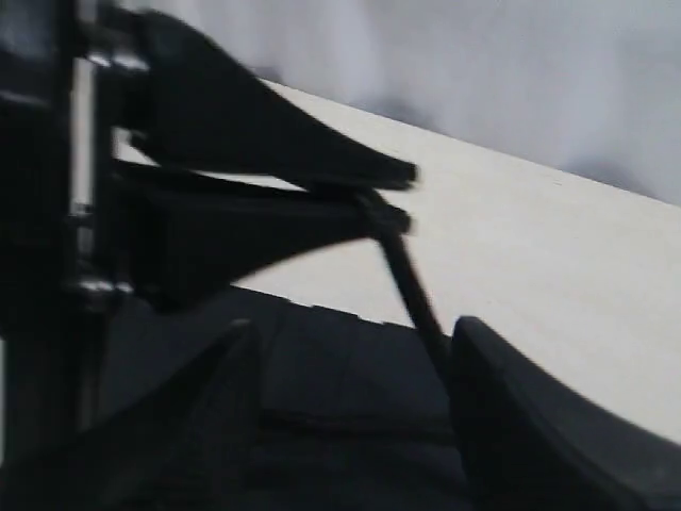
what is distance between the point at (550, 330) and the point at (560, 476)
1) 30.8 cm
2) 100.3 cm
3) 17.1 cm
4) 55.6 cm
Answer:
1
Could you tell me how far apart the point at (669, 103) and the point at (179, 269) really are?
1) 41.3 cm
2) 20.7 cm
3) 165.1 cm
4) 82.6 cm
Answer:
1
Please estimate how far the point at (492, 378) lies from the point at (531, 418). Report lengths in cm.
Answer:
1.6 cm.
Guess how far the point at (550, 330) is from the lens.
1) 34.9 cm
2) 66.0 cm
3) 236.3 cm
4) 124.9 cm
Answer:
1
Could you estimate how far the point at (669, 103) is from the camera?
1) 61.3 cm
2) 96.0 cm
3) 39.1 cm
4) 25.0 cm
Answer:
3
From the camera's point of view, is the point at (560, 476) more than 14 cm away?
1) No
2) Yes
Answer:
1
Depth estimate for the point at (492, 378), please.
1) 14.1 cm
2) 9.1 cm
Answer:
2
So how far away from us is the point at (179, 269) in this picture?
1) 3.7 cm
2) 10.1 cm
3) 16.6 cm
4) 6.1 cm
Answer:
2
